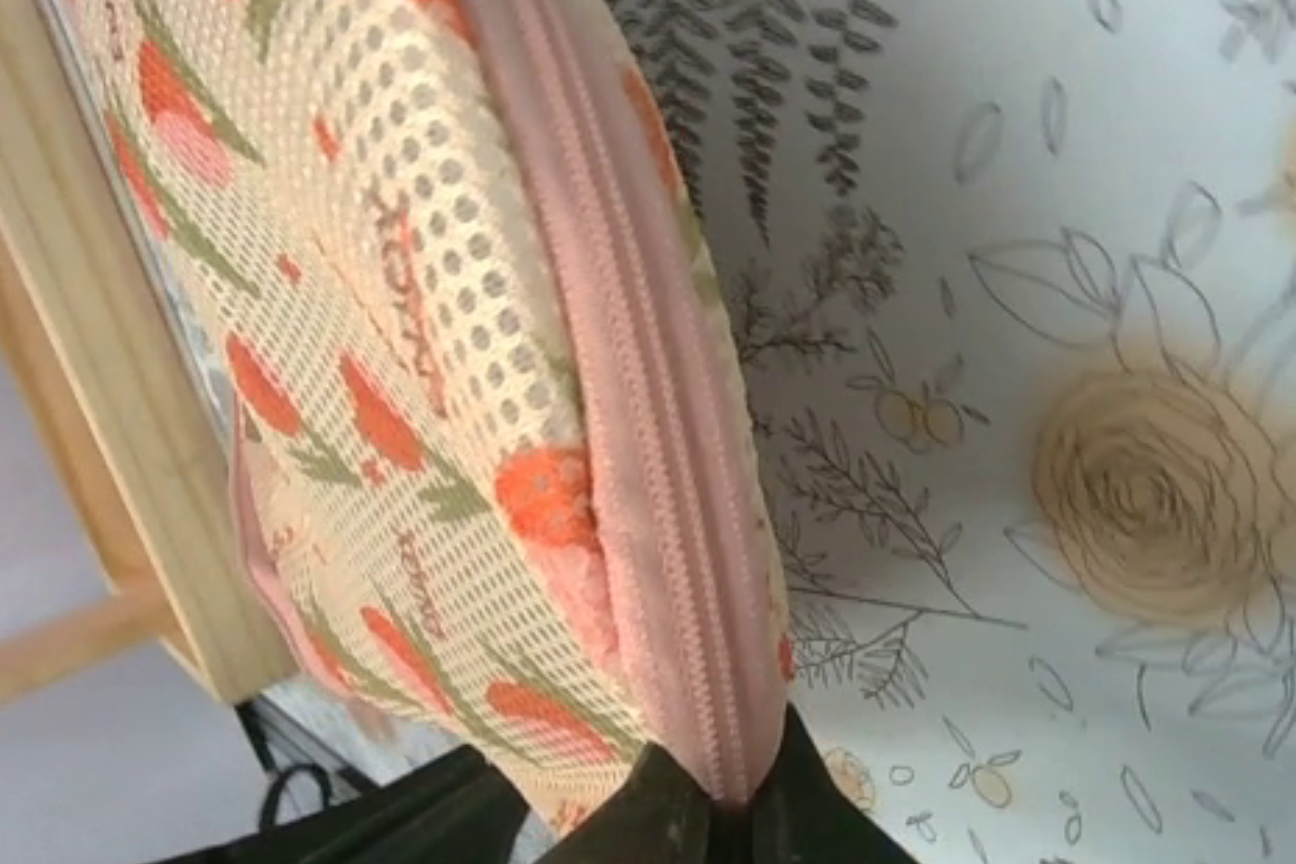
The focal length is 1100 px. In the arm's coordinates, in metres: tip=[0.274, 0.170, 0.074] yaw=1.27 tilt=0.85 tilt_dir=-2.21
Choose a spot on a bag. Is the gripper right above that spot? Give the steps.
Bag: pixel (386, 132)
Going straight down, the gripper lands at: (1016, 545)
Gap right in the picture ≈ -0.032 m
Gap up in the picture ≈ 0.074 m
Picture right, in the arm's axes = (cos(yaw), sin(yaw)) = (cos(1.27), sin(1.27)) = (0.296, 0.955)
Picture up, in the arm's axes = (-sin(yaw), cos(yaw)) = (-0.955, 0.296)
Move = gap right · picture right + gap up · picture up = -0.032 · (0.296, 0.955) + 0.074 · (-0.955, 0.296) = (-0.080, -0.009) m
New position = tip + move = (0.274, 0.170) + (-0.080, -0.009) = (0.194, 0.161) m
Length of the move = √((-0.080)² + (-0.009)²) = 0.081 m
Lined up (within 0.02 m)? 0.081 ≥ 0.02, so no
